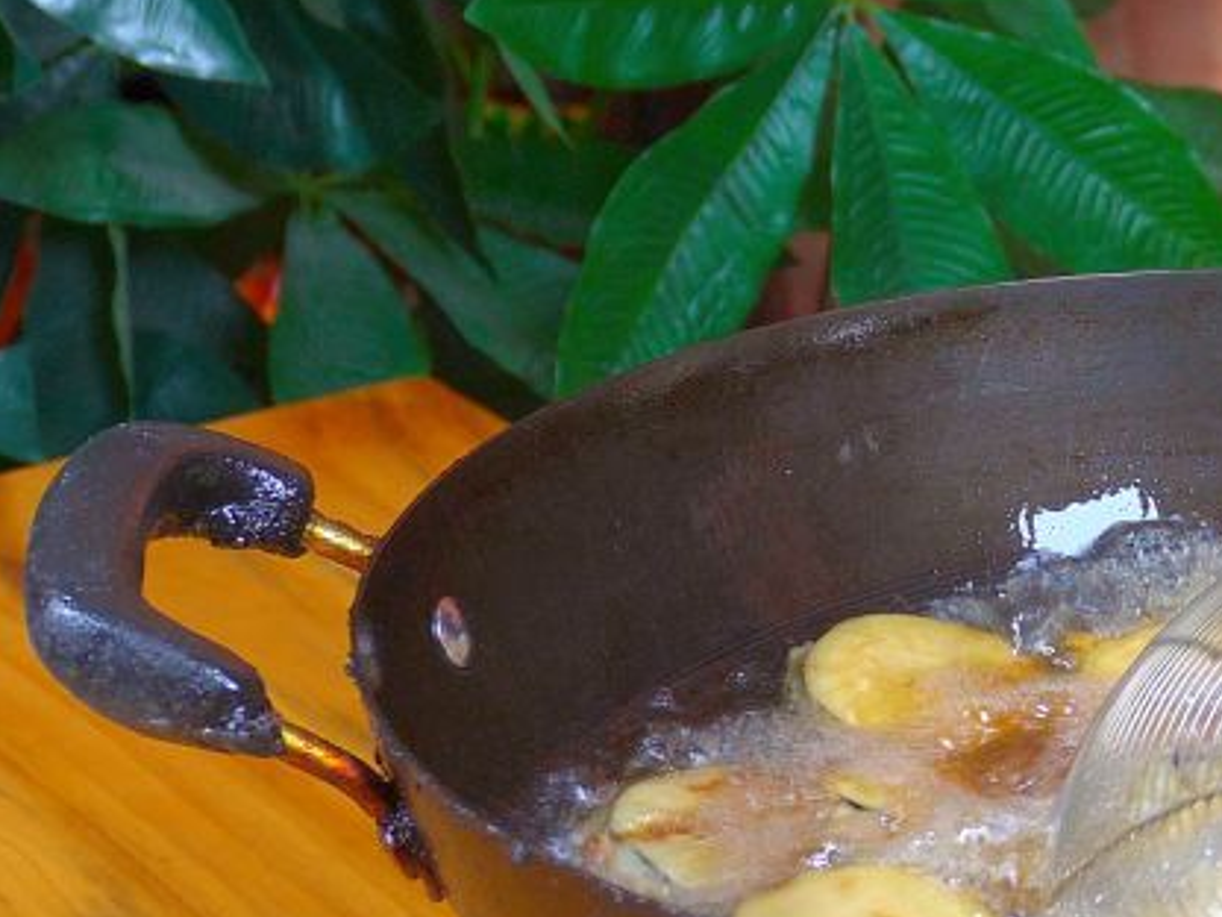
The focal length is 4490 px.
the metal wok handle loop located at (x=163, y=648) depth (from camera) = 75 centimeters.
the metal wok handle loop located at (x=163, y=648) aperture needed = 5 centimeters.
